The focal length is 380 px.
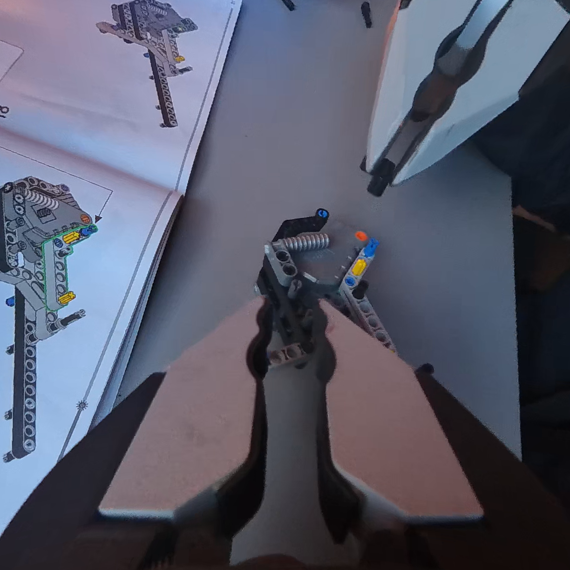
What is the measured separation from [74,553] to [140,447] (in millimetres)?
21

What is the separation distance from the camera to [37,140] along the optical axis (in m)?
0.196

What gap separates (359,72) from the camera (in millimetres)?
333

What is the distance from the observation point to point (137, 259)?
0.571 ft

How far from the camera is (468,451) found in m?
0.070

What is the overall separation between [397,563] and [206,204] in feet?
0.661

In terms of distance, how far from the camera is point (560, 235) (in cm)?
44.5

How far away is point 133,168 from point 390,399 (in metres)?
0.187

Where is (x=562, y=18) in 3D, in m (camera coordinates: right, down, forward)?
(0.119, -0.110, 0.176)

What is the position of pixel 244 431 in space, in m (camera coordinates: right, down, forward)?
(-0.008, 0.032, 0.075)

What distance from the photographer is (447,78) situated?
0.782ft

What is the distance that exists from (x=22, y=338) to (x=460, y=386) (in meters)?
0.226

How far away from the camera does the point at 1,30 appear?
0.763ft

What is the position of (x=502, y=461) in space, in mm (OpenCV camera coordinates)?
(42, 35, 67)

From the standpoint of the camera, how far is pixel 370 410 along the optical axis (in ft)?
0.263

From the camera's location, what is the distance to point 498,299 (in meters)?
0.263
